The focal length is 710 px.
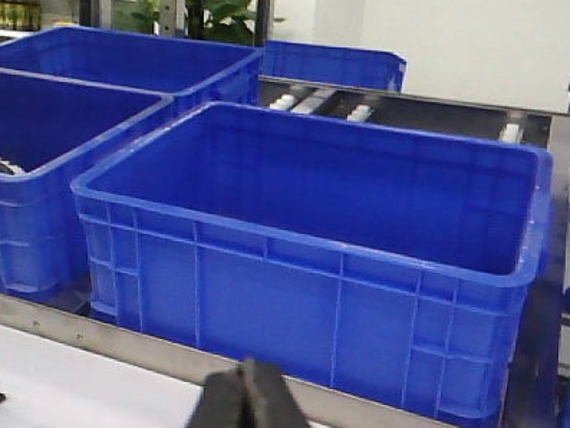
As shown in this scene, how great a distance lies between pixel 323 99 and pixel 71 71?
51.6 cm

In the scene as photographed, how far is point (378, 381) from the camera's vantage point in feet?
2.08

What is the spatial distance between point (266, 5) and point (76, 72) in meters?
1.21

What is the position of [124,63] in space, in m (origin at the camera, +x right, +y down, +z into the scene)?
(-0.302, -0.282, 1.318)

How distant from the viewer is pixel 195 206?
92.9 cm

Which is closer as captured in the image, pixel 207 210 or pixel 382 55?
pixel 207 210

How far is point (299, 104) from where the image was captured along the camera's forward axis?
148.0cm

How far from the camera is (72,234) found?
783 mm

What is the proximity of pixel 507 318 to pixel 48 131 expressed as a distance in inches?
29.08

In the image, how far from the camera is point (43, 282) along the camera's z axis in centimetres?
75.6

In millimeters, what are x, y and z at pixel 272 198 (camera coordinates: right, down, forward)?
(-17, -20, 946)

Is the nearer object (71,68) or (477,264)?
(477,264)

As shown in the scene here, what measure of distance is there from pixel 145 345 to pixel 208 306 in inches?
3.43

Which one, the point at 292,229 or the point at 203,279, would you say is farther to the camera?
the point at 292,229

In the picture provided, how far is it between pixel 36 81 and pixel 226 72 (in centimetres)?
28.3

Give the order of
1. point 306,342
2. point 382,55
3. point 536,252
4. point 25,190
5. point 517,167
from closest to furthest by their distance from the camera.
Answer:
point 536,252 → point 306,342 → point 25,190 → point 517,167 → point 382,55

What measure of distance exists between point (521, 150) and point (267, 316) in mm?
366

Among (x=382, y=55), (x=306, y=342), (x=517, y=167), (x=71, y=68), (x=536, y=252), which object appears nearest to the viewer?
(x=536, y=252)

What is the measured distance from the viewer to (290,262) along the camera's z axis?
0.61 metres

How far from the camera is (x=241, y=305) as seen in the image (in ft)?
2.15

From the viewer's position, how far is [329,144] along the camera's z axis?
0.89m

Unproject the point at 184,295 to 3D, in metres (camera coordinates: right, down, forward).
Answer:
(-0.097, 0.079, 0.677)

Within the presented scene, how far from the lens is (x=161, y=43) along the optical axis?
127.4 cm
